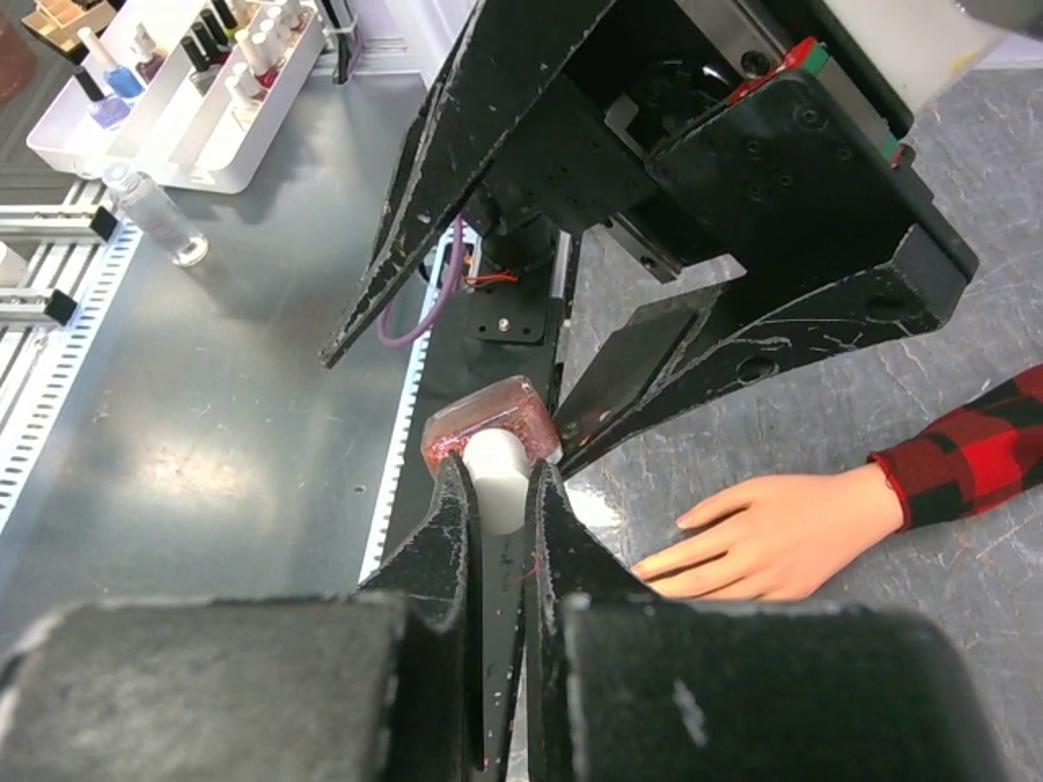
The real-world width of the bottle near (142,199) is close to 3.8 centimeters.
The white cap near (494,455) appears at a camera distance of 14.6 centimeters.
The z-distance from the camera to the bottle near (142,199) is 58.5 centimeters.
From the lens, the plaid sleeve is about 41.4 centimeters away.
